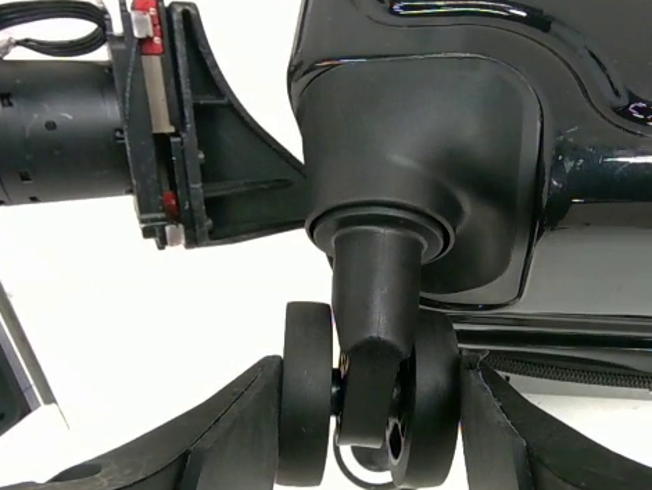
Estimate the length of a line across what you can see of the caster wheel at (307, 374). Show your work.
Actual size ≈ 4.8 cm
Opposite edges: (300, 486), (312, 303)
Size in the image = √((312 - 300)² + (486 - 303)²) = 183 px
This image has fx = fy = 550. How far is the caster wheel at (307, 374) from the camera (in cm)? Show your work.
Distance from the camera = focal length · actual size / size in the image = 550 · 4.8 / 183 = 14.4 cm
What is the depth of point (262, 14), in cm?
50.6
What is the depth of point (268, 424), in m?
0.126
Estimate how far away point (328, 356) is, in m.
0.143
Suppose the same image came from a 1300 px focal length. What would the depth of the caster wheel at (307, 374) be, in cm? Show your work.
Distance from the camera = focal length · actual size / size in the image = 1300 · 4.8 / 183 = 34.1 cm
